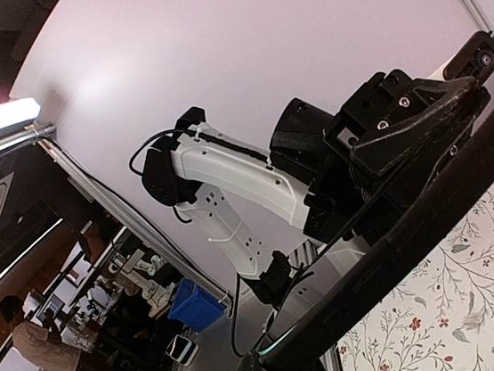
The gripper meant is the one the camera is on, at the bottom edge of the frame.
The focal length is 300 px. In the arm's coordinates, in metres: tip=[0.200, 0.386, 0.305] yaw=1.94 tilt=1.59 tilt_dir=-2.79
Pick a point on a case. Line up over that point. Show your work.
Case: pixel (418, 205)
Spot straight below the gripper: below the picture
Offset right in the picture ≈ 0.064 m
Offset up in the picture ≈ -0.004 m
Picture right, in the arm's axes = (cos(yaw), sin(yaw)) = (cos(1.94), sin(1.94)) = (-0.361, 0.933)
Picture up, in the arm's axes = (-sin(yaw), cos(yaw)) = (-0.933, -0.361)
Move = offset right · picture right + offset up · picture up = 0.064 · (-0.361, 0.933) + (-0.004) · (-0.933, -0.361) = (-0.019, 0.061) m
New position = tip + move = (0.200, 0.386) + (-0.019, 0.061) = (0.181, 0.447) m
Distance to move = √((-0.019)² + 0.061²) = 0.064 m
Already lined up (within 0.02 m)? 0.064 ≥ 0.02, so no
